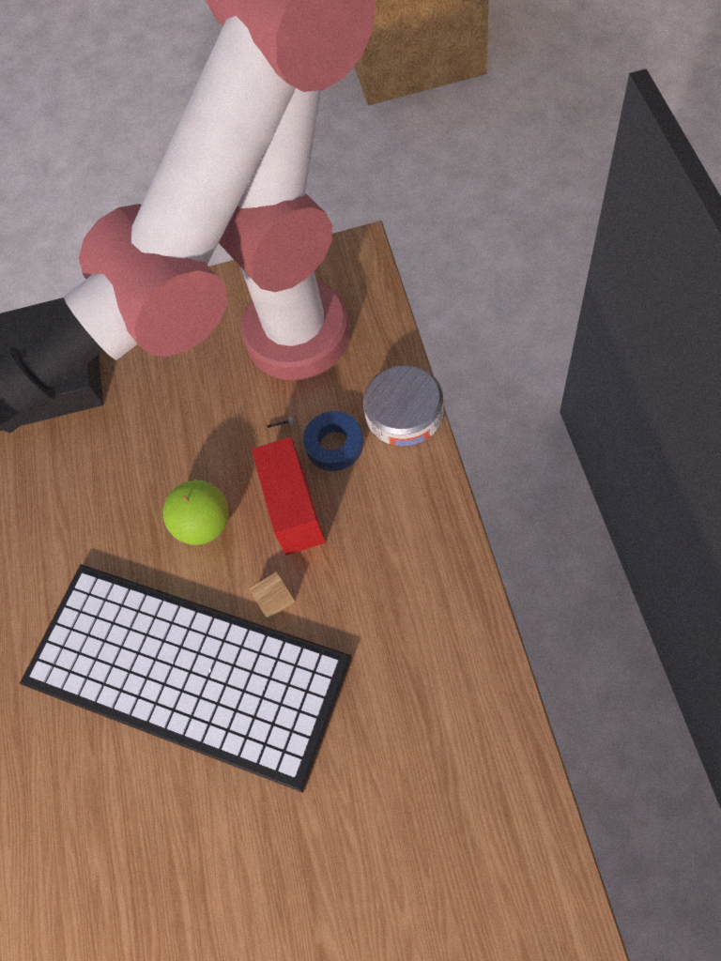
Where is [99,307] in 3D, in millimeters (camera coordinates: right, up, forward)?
(-222, 148, 724)

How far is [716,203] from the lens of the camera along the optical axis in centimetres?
86.0

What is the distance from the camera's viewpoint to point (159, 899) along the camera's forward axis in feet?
2.444

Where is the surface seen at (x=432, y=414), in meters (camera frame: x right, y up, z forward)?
(0.075, 0.069, 0.881)

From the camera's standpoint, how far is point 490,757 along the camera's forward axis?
76.5cm

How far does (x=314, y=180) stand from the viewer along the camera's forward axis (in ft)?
6.435

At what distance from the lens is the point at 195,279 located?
71.8 centimetres

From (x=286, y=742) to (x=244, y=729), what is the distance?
41 mm

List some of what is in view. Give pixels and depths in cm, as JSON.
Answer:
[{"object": "can", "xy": [404, 405], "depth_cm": 88.9}]

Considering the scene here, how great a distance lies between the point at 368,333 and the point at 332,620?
339mm

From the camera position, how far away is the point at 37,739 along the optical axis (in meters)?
0.817

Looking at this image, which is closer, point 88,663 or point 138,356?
point 88,663

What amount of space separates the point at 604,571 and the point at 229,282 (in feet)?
2.788

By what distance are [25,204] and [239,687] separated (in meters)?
1.650

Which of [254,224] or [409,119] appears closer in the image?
[254,224]

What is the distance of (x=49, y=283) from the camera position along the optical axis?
1.916 metres

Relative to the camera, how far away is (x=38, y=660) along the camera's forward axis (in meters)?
0.836

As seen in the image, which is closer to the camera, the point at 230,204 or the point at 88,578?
the point at 230,204
